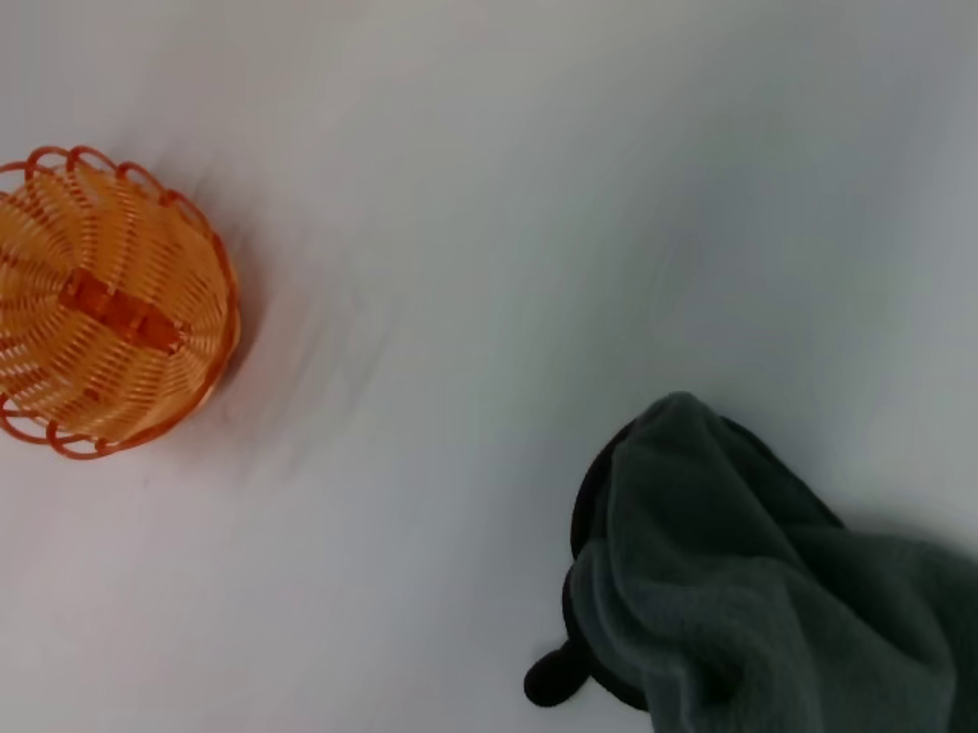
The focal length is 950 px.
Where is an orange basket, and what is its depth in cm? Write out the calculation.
Pixel: (119, 321)
Edges: (119, 165), (119, 449)
Span in pixels = 449 - 165 = 284 px
Actual span ~ 12.6 cm
Depth = focal length * actual span / span in pixels = 950 * 12.6 / 284 = 42.1 cm
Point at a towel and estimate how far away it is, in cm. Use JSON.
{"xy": [728, 610], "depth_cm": 30.5}
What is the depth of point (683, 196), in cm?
38.3
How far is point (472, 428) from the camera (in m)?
0.40
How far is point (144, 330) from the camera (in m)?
0.42
